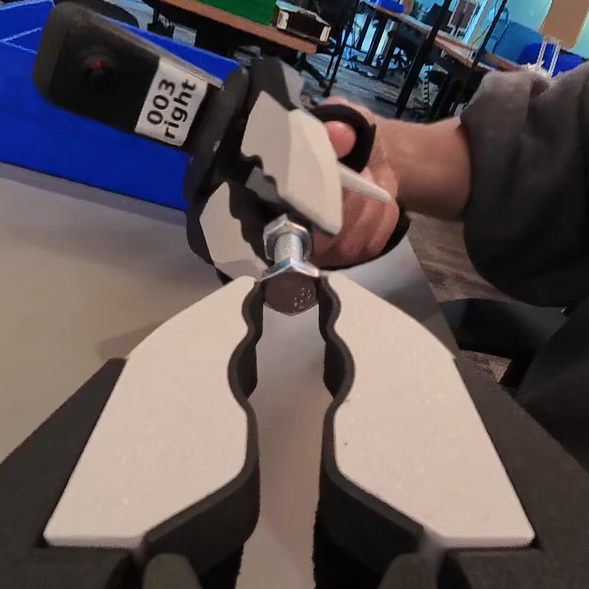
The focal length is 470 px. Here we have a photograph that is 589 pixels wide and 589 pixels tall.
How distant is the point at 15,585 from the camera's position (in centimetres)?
5.6

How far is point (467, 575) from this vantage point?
0.186 ft

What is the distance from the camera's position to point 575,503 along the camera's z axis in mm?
65

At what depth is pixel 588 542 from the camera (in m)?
0.060

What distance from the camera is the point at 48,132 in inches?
15.87

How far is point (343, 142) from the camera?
22.0 cm

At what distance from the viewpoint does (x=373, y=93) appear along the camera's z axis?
4.964m

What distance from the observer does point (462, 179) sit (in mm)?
390

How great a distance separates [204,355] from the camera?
95 mm
